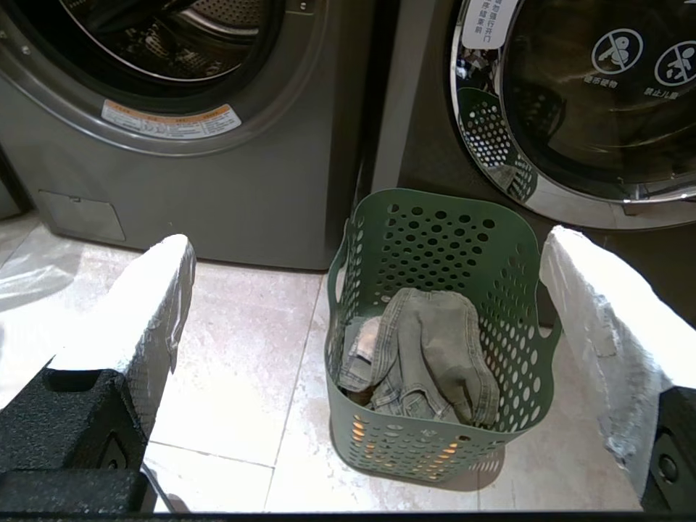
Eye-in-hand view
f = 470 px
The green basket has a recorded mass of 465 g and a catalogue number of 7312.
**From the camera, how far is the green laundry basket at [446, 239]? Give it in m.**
0.837

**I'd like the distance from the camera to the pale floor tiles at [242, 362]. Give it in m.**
0.894

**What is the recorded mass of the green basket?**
465 g

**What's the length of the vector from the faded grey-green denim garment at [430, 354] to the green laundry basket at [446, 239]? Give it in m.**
0.206

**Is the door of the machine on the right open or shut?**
The door of the machine on the right is shut.

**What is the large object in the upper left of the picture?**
A grey front-loading laundry machine

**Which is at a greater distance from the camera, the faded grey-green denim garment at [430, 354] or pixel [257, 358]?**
pixel [257, 358]

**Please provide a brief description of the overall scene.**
Two dark grey front-loading laundry machines stand side by side on a pale tiled floor. A green perforated basket holding some clothing sits on the floor in front of them. Two gripper fingers with whitish coverings extend into view from the left and right edges.

